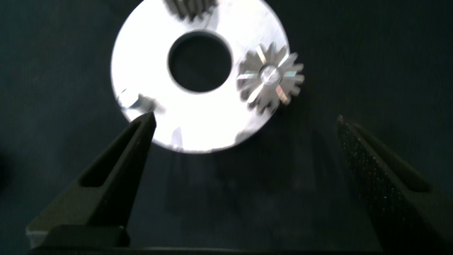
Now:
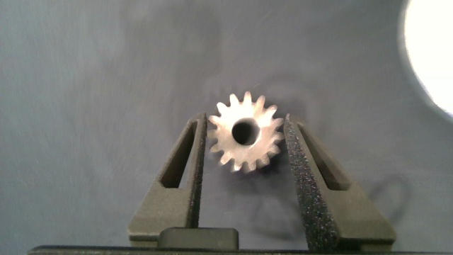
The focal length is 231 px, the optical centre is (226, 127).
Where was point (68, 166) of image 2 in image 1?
out of view
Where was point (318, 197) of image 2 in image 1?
on the gripper
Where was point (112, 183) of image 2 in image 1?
out of view
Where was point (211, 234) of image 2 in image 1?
on the gripper
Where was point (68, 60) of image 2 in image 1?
out of view
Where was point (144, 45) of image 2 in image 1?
out of view
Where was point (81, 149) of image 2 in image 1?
out of view
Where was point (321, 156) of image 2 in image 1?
on the gripper
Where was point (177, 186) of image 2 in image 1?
on the gripper
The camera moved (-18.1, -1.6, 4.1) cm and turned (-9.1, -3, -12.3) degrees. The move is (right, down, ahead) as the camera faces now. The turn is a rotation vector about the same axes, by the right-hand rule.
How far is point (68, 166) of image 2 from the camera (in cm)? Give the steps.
Same point in image 1: out of view, so can't triangulate
Depth ≈ 16.2 cm
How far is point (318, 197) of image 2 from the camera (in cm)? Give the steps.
Same point in image 1: it moves with the camera, so can't triangulate
Depth ≈ 7.7 cm
